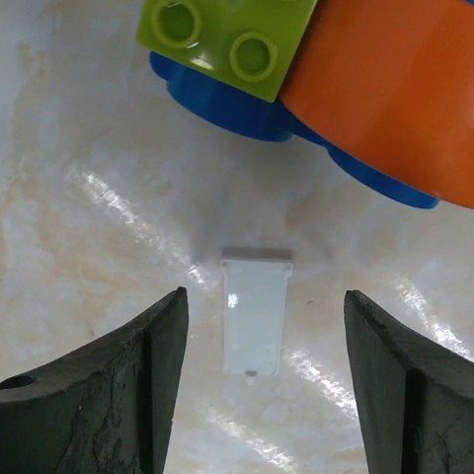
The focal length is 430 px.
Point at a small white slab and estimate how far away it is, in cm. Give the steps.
Pixel: (256, 314)
Edge pixels: (224, 310), (284, 312)
Span in the image = √((284 - 224)² + (312 - 310)²) = 60 px
True span ≈ 2.4 cm
Distance = focal length × true span / span in the image = 430 × 2.4 / 60 = 17.2 cm
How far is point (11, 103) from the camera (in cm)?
13.0
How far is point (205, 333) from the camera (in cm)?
17.9
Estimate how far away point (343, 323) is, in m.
0.177
